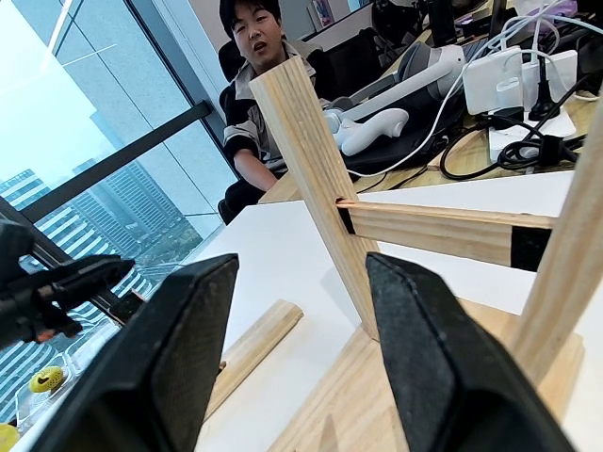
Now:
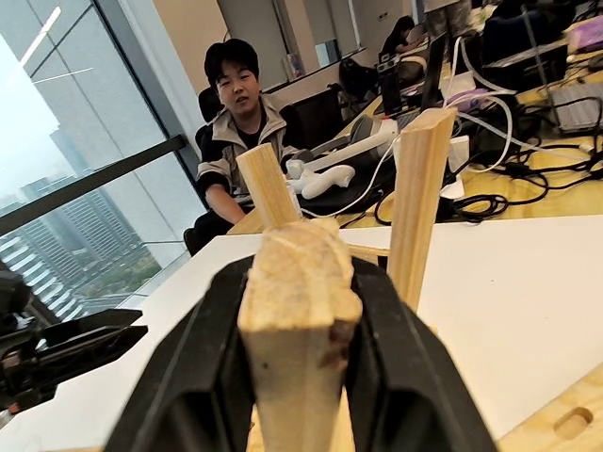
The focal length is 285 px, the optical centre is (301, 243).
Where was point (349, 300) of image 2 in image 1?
moved
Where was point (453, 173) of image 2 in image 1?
[556, 104]
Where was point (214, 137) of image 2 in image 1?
[237, 97]
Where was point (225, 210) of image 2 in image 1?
[256, 177]
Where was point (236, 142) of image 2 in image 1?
hidden
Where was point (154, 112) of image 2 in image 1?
[177, 78]
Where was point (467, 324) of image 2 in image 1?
out of view
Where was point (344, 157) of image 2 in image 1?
[393, 99]
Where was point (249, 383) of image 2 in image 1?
on the gripper
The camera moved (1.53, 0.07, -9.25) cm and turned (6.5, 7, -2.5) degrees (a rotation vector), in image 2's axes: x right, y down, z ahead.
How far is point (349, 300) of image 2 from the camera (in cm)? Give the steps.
Match in image 1: it moved, so can't triangulate
Depth by eye ≈ 6.4 cm
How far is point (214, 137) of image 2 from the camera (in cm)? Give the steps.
Match in image 1: (237, 97)
Lens distortion: small
Without the rotation = (237, 97) rotated by (-6.5, -7, 2.5) degrees = (209, 128)
Parallax in y = 128 - 137 = -9 px, too small to triangulate
Depth by eye ≈ 116.2 cm
